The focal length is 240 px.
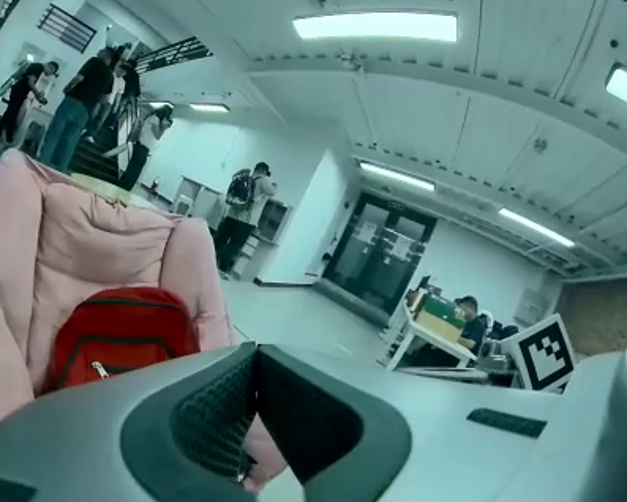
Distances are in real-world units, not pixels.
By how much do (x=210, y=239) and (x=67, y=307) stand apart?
47.5cm

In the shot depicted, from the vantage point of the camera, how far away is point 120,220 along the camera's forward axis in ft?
1.578

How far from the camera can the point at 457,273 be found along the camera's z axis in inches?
177.99

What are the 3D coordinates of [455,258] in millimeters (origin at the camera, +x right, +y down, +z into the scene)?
(2774, 164, 4557)

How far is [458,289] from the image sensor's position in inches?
176.11

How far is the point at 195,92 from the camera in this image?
13.220 ft

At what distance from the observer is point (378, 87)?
2455 millimetres

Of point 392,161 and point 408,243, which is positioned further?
point 408,243

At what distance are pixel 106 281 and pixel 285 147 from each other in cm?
371.6

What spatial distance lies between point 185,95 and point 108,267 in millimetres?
5506

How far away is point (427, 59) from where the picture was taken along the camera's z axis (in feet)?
5.853

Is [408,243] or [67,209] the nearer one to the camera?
[67,209]

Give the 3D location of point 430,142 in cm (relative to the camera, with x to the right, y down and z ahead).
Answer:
(167.9, -144.9, 311.6)

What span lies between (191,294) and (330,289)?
456.9 cm

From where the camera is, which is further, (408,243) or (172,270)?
(408,243)

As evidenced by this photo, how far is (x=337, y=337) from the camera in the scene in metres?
3.245

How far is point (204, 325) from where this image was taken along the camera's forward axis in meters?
0.598

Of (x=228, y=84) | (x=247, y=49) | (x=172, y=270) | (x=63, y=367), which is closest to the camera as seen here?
(x=63, y=367)

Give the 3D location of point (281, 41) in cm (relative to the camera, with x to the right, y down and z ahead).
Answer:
(-23.1, -239.6, 216.2)

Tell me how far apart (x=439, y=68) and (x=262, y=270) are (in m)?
3.245

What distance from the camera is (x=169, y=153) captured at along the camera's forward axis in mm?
4440

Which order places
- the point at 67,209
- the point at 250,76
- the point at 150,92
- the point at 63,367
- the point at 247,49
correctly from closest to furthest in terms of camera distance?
the point at 63,367 < the point at 67,209 < the point at 247,49 < the point at 250,76 < the point at 150,92

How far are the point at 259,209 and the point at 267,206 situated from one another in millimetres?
495
